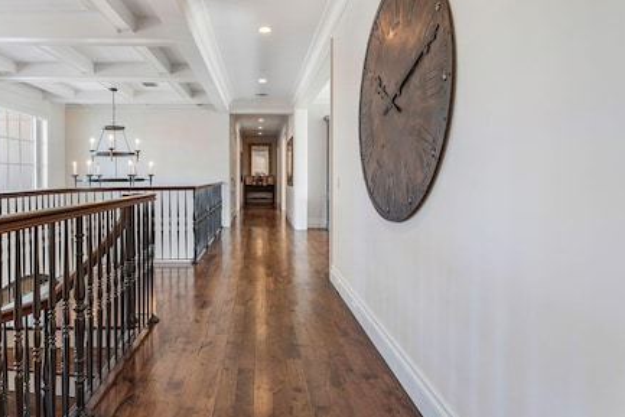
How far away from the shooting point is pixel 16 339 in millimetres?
1406

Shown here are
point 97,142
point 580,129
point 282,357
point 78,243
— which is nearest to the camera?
point 580,129

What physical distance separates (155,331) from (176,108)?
659 centimetres

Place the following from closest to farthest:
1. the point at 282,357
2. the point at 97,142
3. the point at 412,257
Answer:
the point at 412,257 < the point at 282,357 < the point at 97,142

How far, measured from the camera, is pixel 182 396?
2098mm

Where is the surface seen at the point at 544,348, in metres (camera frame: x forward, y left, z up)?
(1.26, -0.63, -0.38)

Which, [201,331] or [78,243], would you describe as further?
[201,331]

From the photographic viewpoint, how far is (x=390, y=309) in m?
2.54

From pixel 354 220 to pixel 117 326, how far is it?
187 centimetres

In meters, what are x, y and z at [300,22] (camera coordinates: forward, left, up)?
(4.02, 0.13, 1.87)

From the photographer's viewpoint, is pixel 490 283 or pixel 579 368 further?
pixel 490 283

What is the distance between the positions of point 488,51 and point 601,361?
3.18 feet

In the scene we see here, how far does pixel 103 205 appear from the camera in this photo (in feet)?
6.71

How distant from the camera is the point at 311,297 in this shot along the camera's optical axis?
3.78 m

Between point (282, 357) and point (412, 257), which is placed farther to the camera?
point (282, 357)

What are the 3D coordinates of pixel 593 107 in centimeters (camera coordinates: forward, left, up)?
(104, -65, 24)

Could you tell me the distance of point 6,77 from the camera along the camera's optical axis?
5.49 m

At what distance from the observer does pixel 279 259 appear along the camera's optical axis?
535cm

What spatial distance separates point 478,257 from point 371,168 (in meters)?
1.20

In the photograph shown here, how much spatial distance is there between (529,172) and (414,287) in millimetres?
1007

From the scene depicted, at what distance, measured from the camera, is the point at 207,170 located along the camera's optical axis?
8741mm

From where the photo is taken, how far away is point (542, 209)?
1.23 metres

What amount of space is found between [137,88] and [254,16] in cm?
475
